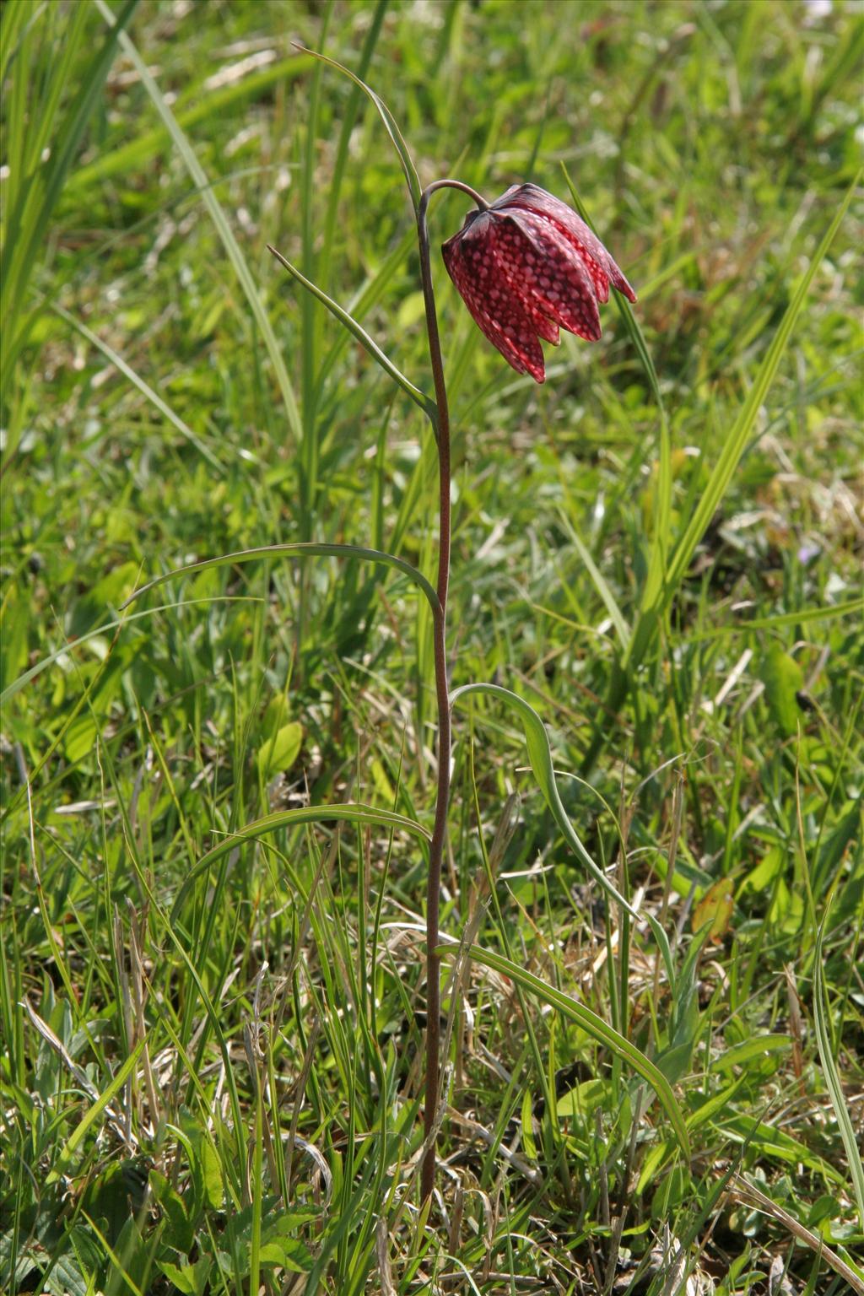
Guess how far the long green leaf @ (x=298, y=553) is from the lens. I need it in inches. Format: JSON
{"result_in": 16.9}
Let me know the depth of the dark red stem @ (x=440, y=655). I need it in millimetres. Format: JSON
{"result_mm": 447}
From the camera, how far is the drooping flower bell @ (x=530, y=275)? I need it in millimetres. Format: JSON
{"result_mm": 424}
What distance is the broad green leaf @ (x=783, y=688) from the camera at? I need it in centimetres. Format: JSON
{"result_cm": 64.3}
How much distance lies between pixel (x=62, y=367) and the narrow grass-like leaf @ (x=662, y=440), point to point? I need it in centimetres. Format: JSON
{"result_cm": 29.7}
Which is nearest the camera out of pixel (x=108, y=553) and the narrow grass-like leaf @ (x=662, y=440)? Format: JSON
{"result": "narrow grass-like leaf @ (x=662, y=440)"}
